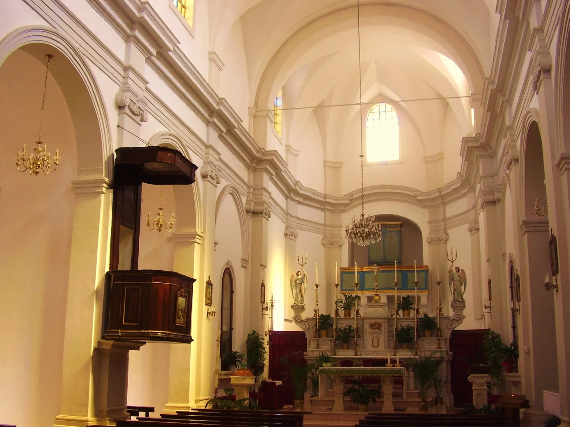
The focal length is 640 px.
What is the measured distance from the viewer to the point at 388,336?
15934mm

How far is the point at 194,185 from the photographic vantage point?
40.7ft

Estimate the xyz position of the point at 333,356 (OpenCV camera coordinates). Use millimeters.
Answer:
(1118, 3284, 14698)

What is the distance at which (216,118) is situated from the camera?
13.8 m

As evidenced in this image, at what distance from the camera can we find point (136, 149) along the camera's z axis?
9.04 m

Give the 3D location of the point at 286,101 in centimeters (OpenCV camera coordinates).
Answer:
(5, -348, 1994)

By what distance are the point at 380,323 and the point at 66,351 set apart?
8932mm

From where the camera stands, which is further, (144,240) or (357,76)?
(357,76)

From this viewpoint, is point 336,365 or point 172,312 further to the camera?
point 336,365

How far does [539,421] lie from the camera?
34.0ft

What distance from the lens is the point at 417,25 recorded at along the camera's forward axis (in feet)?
54.1

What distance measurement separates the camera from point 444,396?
1490 centimetres

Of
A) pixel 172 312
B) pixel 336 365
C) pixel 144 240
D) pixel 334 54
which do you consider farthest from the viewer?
pixel 334 54

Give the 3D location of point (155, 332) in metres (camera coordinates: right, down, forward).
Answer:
(-1.70, 1.56, 8.39)

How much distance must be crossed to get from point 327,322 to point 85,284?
8.55 m

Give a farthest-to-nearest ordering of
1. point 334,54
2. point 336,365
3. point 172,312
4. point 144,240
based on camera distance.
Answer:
point 334,54 > point 336,365 > point 144,240 > point 172,312

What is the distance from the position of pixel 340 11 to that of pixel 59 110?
31.3 feet

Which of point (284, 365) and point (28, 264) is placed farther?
point (284, 365)

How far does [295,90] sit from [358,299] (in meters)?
6.92

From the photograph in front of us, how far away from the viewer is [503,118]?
13.3 m

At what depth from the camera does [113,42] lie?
954cm

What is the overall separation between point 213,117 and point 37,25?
6.17 meters

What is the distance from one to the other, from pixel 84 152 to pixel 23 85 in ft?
4.83
